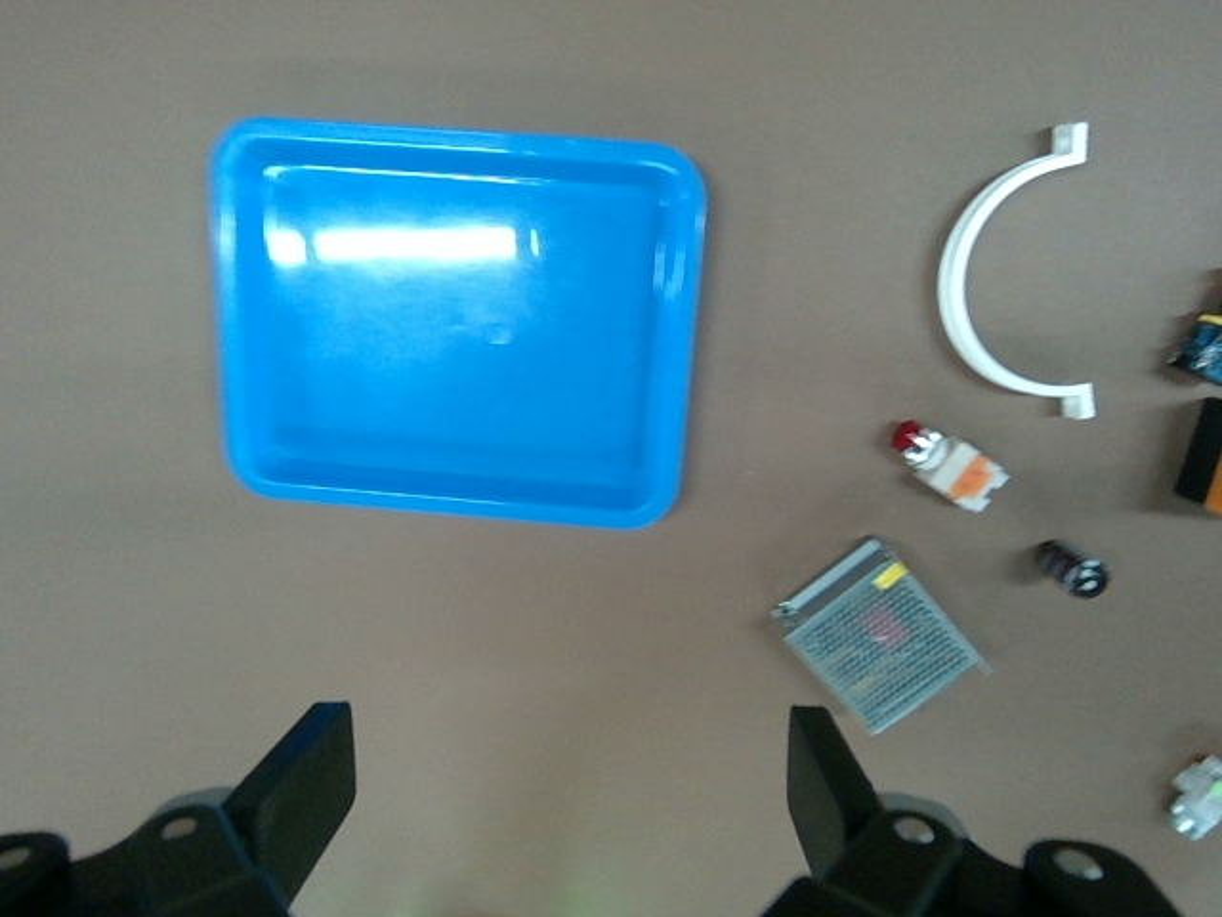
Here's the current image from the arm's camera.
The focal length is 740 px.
Relative to the camera, the capacitor at pixel (1079, 574) sits at a depth of 0.520 m.
The distance from the blue tray at pixel (461, 306) to the capacitor at pixel (1079, 574) is 0.482 m.
The width across the blue tray works out to 0.333 m.
The distance from the camera to the blue tray comes out to 0.538 m.
